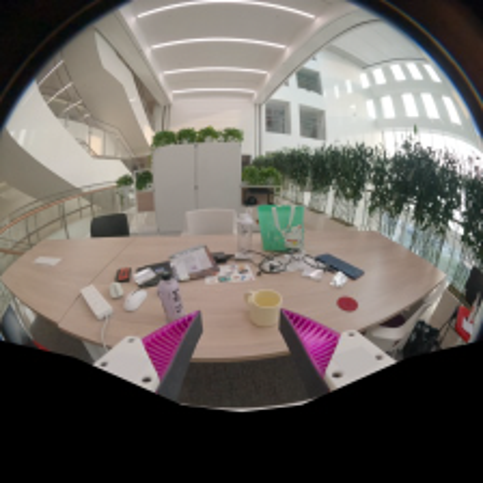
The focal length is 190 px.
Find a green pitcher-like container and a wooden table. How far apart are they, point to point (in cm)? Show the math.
Green pitcher-like container: at (281, 227), depth ≈ 104.1 cm
Wooden table: at (87, 264), depth ≈ 82.6 cm
Offset in the image plane ≈ 116.8 cm
Depth offset = 104.1 - 82.6 = 21.5 cm
Total distance = sqrt(offset in the image plane^2 + depth offset^2) = sqrt(116.8^2 + 21.5^2) = 118.8 cm
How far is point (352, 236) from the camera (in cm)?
141.9
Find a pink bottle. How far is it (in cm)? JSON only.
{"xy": [169, 292], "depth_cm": 48.5}
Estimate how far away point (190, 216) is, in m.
1.40
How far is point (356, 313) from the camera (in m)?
0.55
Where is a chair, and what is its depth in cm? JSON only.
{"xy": [108, 223], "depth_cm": 152.6}
